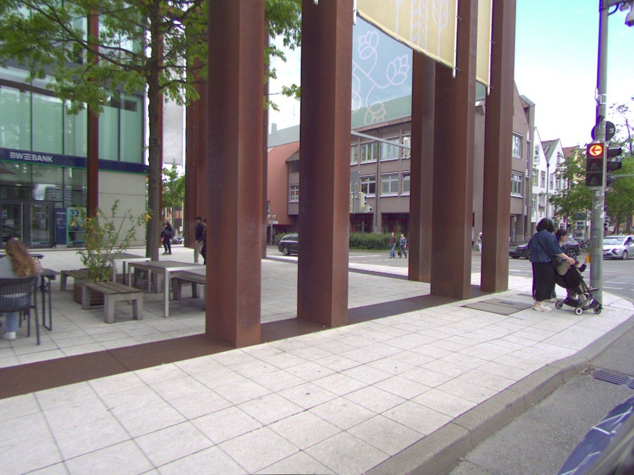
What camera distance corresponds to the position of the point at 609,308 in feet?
25.6

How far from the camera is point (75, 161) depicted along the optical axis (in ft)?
62.8

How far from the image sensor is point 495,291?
9.44 metres

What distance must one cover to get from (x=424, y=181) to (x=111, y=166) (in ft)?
55.6

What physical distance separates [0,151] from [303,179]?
1822cm

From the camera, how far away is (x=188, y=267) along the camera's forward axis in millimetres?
6294

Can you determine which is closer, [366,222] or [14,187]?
[14,187]

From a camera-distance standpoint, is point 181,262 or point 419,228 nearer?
point 181,262

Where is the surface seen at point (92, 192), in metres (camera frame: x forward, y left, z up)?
(18.21, 10.81, 2.10)

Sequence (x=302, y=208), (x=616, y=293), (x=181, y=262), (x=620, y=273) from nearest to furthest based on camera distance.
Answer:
(x=302, y=208), (x=181, y=262), (x=616, y=293), (x=620, y=273)

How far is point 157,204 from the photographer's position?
34.0 ft

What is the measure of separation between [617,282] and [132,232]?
555 inches

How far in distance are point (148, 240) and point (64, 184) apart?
13.5 m

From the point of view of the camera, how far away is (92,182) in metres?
18.2

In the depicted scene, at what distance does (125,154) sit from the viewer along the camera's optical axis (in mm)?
21192

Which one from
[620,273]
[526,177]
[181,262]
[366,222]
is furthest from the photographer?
[366,222]

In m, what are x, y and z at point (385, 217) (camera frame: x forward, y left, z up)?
(43.95, -7.46, 2.13)

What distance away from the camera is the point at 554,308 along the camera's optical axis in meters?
7.59

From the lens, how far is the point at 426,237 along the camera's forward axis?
1113 cm

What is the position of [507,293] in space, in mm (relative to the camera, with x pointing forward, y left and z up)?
(9206, -4278, -1202)

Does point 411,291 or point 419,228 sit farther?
point 419,228

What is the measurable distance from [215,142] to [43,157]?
18.2 meters

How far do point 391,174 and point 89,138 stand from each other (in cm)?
2891
